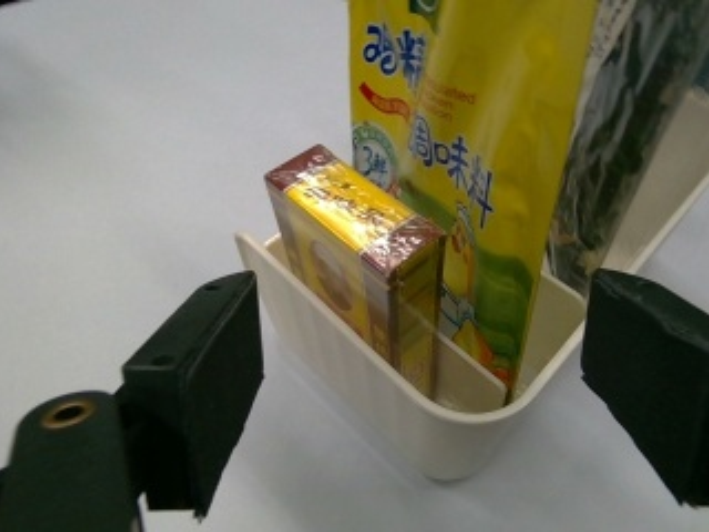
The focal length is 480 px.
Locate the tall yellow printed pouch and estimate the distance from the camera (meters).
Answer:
(466, 134), 0.140 meters

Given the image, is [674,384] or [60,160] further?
[60,160]

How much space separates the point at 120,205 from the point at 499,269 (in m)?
0.283

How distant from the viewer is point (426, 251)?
14.7 cm

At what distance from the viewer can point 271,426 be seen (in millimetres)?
235

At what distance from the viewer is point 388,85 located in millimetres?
194

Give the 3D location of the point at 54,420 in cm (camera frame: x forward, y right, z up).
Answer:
(6.4, -3.9, -2.0)

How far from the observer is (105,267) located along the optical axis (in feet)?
0.991

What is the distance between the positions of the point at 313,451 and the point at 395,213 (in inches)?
5.17

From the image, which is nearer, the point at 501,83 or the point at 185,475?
the point at 185,475

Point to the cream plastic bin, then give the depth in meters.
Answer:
[442, 426], 0.147 meters

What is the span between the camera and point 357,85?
0.210 metres

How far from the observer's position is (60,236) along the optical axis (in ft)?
1.046

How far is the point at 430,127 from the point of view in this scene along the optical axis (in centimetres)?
15.8

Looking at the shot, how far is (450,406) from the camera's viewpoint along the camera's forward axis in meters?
0.210

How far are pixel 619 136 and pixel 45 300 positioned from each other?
12.01 inches

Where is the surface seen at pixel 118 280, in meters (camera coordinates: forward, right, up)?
(0.295, -0.140, -0.009)

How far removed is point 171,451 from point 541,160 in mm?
99

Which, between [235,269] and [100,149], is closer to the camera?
[235,269]
